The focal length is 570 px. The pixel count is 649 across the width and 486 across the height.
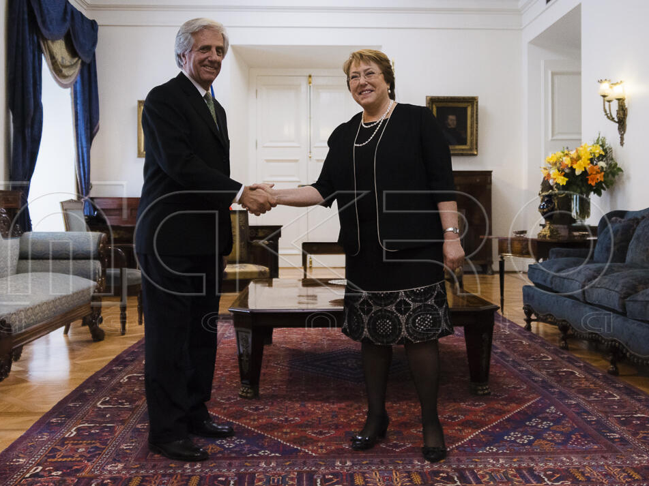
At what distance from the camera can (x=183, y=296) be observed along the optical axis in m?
1.90

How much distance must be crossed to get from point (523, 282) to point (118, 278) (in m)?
4.81

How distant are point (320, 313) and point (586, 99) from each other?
14.9ft

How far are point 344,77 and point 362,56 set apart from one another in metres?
6.71

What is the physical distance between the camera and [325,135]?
8456mm

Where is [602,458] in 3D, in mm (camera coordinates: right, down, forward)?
(923, 716, 1923)

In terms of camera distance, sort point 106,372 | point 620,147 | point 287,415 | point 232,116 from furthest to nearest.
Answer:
point 232,116 > point 620,147 > point 106,372 > point 287,415

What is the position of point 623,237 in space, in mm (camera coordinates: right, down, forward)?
(2046, -37, 3972)

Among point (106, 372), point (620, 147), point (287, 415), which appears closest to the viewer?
point (287, 415)

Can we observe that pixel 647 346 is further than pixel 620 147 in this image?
No

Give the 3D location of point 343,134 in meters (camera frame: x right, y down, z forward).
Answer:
(0.07, -0.38, 2.03)

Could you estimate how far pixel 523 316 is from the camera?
474 centimetres

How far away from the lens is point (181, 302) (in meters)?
1.91

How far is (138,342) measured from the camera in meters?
3.79

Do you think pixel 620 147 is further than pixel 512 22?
No

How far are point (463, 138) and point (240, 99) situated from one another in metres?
3.08

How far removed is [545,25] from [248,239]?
181 inches

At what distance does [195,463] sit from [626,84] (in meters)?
4.89

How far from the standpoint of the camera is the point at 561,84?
7654 mm

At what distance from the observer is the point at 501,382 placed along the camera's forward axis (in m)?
2.87

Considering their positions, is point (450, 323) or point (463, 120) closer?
point (450, 323)

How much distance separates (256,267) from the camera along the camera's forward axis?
4.60 meters

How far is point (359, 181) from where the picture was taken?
1938 millimetres
